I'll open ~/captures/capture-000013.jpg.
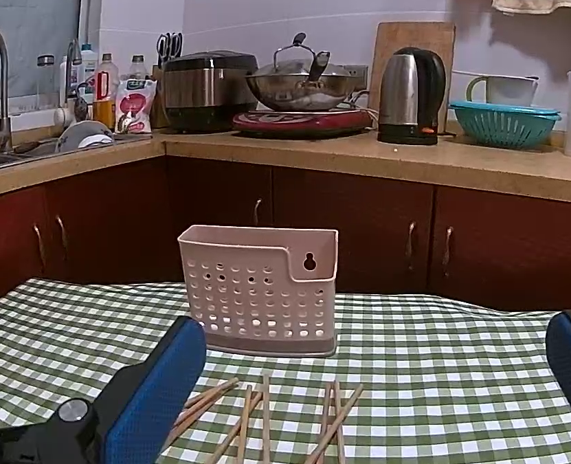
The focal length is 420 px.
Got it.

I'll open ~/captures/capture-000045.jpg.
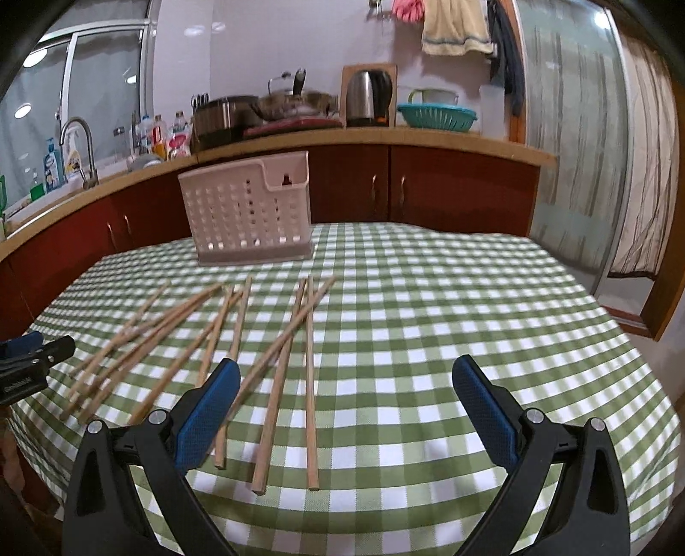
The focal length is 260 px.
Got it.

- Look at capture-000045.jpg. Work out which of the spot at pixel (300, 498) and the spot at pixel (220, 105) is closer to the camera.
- The spot at pixel (300, 498)
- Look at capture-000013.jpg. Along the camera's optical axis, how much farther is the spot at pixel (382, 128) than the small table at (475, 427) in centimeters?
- Roughly 62.2 centimetres
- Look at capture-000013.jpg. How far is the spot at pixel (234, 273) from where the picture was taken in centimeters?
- Roughly 48.5 centimetres
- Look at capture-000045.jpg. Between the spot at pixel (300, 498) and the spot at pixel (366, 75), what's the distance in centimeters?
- Roughly 97.8 centimetres
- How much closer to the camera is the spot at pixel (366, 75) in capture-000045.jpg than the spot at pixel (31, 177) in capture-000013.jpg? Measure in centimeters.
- 13.8 centimetres
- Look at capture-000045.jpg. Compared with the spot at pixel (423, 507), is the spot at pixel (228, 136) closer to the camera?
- No
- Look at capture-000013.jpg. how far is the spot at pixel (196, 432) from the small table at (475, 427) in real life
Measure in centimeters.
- Roughly 27.9 centimetres
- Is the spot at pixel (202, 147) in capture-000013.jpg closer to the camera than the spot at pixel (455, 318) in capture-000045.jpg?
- No
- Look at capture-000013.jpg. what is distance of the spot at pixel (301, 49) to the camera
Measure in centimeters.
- Roughly 99.5 centimetres
